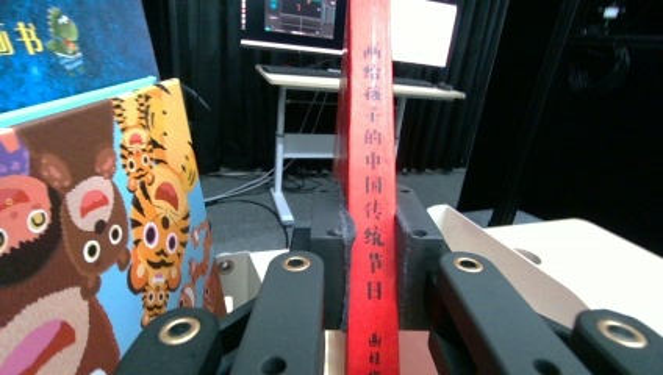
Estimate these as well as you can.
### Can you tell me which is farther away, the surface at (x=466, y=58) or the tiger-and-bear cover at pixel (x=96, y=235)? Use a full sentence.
Between the surface at (x=466, y=58) and the tiger-and-bear cover at pixel (x=96, y=235), the one lying at greater depth is the surface at (x=466, y=58).

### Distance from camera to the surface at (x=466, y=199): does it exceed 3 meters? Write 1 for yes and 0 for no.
0

